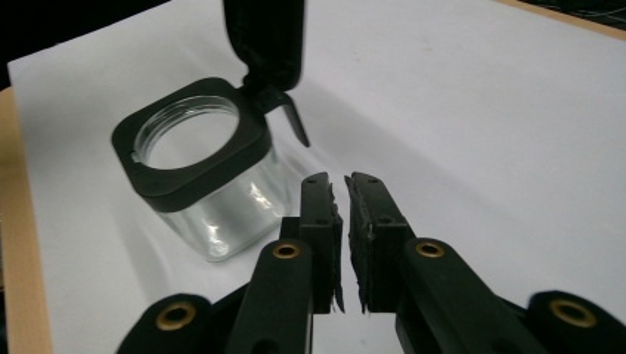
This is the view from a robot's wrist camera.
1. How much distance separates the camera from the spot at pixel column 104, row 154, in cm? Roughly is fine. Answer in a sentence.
The spot at pixel column 104, row 154 is at a depth of 29 centimeters.
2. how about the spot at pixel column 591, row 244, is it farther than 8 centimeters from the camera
Yes
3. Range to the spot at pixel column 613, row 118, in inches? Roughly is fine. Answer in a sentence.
The depth of the spot at pixel column 613, row 118 is 10 inches.
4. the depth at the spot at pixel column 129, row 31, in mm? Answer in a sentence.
The spot at pixel column 129, row 31 is at a depth of 437 millimeters.
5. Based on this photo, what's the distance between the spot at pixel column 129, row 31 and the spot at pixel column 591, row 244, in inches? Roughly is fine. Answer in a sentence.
The real-world distance between the spot at pixel column 129, row 31 and the spot at pixel column 591, row 244 is approximately 21 inches.
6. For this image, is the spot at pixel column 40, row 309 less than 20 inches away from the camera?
Yes
